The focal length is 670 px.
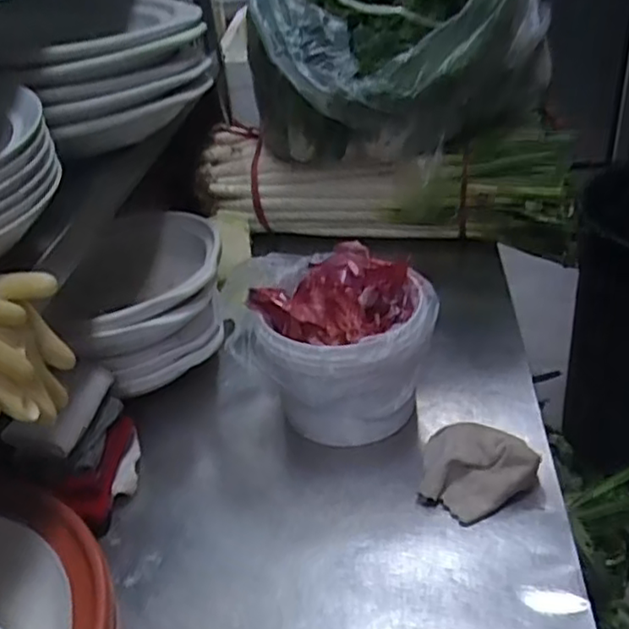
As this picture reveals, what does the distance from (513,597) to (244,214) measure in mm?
756

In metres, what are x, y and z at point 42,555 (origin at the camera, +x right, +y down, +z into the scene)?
(-0.249, 0.221, 0.614)

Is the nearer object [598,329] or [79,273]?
[79,273]

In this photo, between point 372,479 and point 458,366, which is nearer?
point 372,479

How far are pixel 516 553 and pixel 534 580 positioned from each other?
0.100ft

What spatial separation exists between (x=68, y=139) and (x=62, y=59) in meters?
0.116

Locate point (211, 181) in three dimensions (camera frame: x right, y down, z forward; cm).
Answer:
(-18.1, -23.5, 118.1)

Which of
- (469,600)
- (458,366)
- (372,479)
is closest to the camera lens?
(469,600)

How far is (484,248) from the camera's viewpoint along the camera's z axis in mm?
1205

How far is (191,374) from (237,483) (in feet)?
0.689

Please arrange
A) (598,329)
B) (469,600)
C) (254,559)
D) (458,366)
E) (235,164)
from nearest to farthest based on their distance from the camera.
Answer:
(469,600) < (254,559) < (458,366) < (235,164) < (598,329)

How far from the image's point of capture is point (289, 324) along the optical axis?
0.761 meters

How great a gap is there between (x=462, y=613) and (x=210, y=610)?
0.242 m

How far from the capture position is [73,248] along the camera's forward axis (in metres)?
0.907

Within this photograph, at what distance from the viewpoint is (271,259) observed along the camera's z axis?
0.848m

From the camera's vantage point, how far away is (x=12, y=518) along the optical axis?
24.57 inches

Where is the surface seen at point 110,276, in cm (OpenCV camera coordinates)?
(-28.7, -5.3, 94.1)

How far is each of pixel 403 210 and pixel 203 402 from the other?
1.593 ft

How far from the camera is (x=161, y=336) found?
0.828 metres

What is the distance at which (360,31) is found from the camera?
1.029 m

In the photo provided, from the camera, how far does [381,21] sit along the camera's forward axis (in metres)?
1.002

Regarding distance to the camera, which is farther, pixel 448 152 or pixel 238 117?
pixel 238 117

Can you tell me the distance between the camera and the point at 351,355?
71.5cm
